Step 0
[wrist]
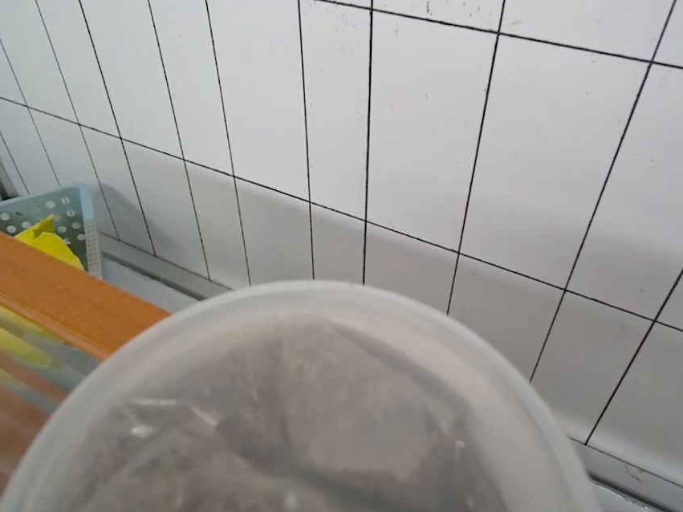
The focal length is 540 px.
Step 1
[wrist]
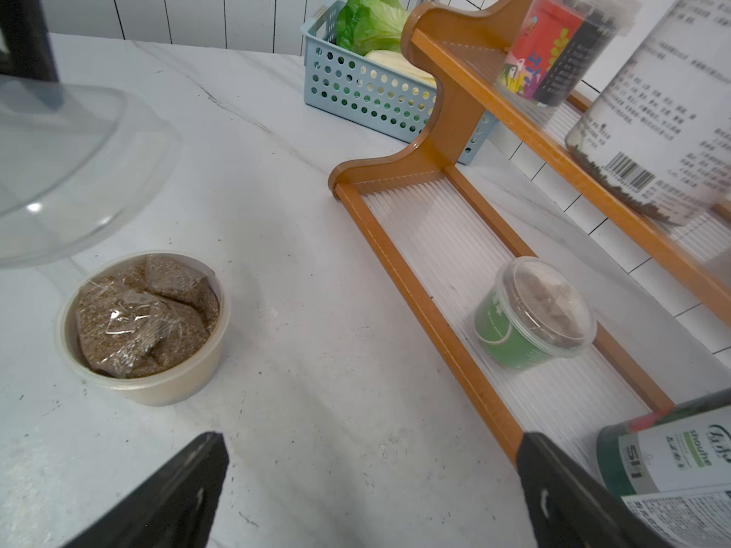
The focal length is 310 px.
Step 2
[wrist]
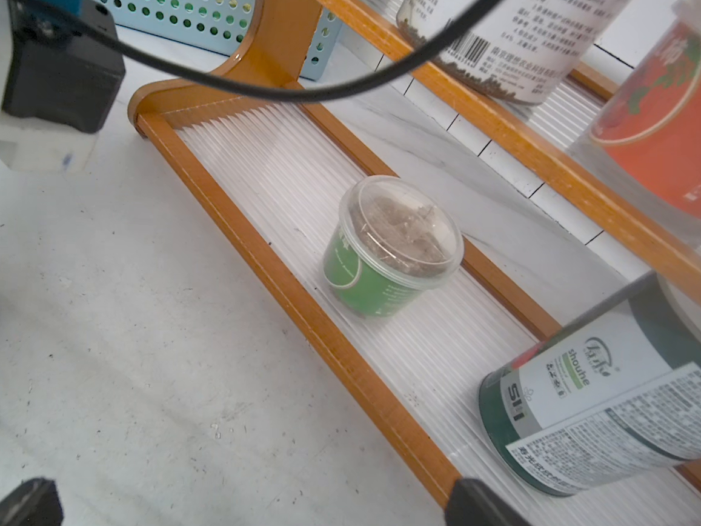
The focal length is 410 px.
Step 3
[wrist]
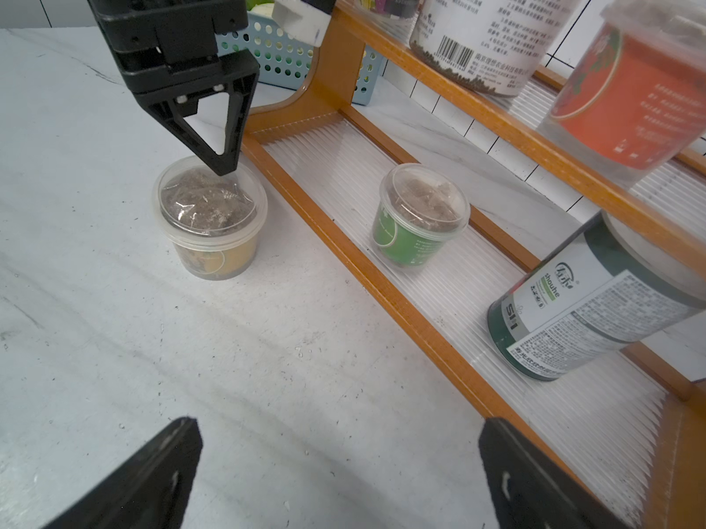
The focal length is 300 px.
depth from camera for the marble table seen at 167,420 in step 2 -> about 8.1 inches
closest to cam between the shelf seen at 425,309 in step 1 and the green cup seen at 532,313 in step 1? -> the green cup
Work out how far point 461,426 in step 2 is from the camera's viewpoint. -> about 11.3 inches
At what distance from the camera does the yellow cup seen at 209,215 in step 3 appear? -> about 8.2 inches
